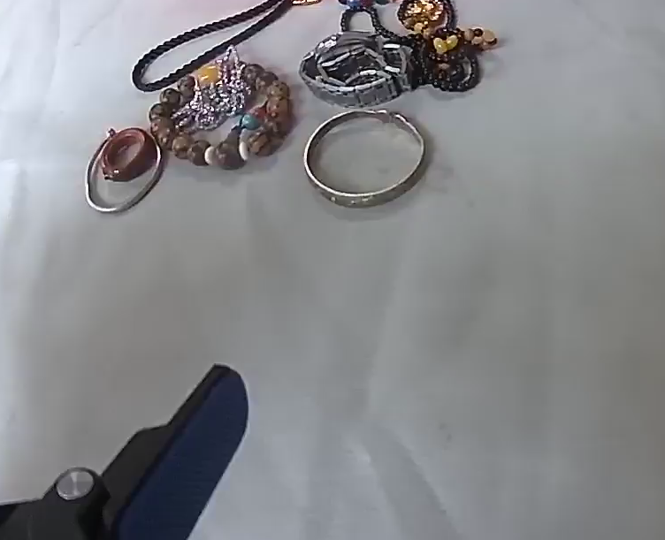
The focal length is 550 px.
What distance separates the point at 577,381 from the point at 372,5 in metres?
0.22

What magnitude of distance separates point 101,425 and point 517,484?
15.0cm

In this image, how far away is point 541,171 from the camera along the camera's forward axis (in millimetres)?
196

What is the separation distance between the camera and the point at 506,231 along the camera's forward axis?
0.19 metres

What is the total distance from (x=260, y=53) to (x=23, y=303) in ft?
0.58

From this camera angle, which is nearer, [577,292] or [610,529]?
[610,529]

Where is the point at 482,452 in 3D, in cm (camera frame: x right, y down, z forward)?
(4.3, 5.6, 15.3)

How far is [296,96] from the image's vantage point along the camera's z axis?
0.25 metres

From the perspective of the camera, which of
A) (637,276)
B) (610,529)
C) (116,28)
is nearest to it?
(610,529)

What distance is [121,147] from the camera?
261 mm

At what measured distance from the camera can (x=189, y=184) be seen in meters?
0.24

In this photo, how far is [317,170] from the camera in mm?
223

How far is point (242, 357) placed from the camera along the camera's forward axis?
18.9cm

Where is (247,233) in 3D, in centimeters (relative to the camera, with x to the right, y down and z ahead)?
(-3.4, -1.4, 21.5)

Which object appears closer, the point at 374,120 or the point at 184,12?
the point at 374,120

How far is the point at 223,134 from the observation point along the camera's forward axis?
0.822 feet

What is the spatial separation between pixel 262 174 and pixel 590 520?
0.18 meters

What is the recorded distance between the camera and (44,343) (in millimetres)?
217

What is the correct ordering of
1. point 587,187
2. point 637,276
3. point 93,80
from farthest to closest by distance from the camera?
point 93,80
point 587,187
point 637,276

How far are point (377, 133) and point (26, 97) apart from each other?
0.27 meters

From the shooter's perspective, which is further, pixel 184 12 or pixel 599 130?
pixel 184 12

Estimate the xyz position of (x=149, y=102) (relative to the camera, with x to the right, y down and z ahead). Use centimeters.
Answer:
(-10.4, -8.7, 27.8)

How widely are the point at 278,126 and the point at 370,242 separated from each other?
0.07 m
